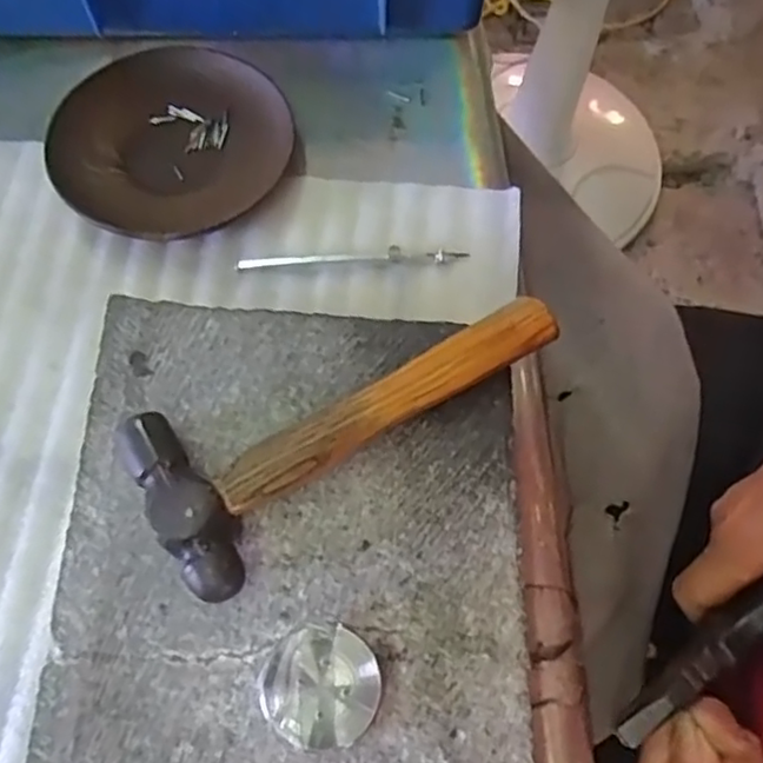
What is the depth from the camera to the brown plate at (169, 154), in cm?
36.7
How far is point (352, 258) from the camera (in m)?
0.34
